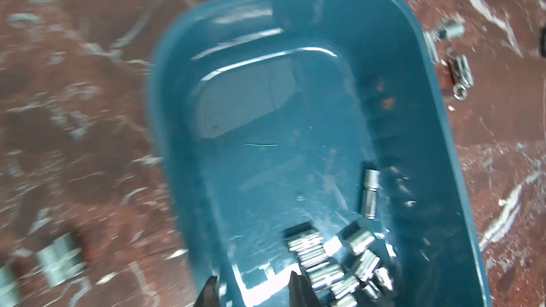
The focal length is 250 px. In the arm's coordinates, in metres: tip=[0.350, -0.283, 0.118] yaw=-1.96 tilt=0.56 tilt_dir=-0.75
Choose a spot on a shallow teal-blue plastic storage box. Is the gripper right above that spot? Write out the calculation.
Shallow teal-blue plastic storage box: at (292, 89)
Going straight down, the gripper lands at: (228, 222)
Offset right in the image ≈ 0.052 m
Offset up in the image ≈ 0.096 m
Image right, in the arm's axes = (cos(yaw), sin(yaw)) = (cos(-1.96), sin(-1.96)) = (-0.379, -0.925)
Image up, in the arm's axes = (-sin(yaw), cos(yaw)) = (0.925, -0.379)
Move = offset right * image right + offset up * image up = 0.052 * (-0.379, -0.925) + 0.096 * (0.925, -0.379) = (0.069, -0.084) m
Target = tip + move = (0.350, -0.283) + (0.069, -0.084) = (0.419, -0.367) m
Distance to move = sqrt(0.069^2 + (-0.084)^2) = 0.109 m
Lined up (within 0.02 m)? 0.109 >= 0.02, so no
